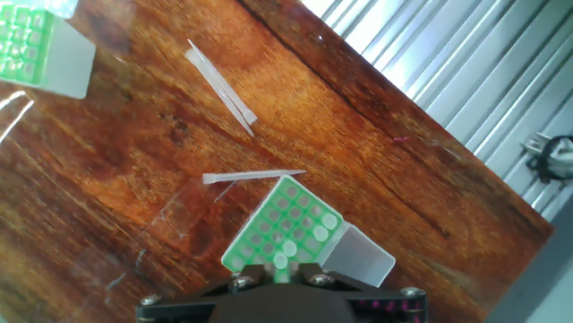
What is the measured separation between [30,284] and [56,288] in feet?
0.120

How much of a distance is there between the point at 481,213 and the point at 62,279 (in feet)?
2.031

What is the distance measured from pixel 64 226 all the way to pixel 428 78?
0.573 m

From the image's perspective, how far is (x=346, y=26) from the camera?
0.605 metres

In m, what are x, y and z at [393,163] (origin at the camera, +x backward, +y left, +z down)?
(-0.605, -0.156, 0.009)

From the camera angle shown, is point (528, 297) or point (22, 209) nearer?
point (22, 209)

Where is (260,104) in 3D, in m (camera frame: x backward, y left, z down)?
(-0.595, 0.042, -0.078)

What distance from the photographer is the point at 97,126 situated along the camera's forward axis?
582mm

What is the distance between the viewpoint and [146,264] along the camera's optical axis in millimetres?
584

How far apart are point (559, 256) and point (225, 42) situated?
1.966 feet

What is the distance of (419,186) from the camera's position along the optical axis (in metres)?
0.607

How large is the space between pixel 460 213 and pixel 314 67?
31.0 cm

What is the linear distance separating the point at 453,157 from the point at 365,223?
0.166 m

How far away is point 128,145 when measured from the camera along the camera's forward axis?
58.4 cm

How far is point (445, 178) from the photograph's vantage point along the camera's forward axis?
61.0cm

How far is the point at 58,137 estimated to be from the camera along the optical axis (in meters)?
0.578

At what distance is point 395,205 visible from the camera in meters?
0.605

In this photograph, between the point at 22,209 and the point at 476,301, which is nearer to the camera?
the point at 22,209

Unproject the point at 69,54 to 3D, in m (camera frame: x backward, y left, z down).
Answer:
(-0.506, 0.274, -0.129)

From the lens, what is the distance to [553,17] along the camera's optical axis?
0.626 m
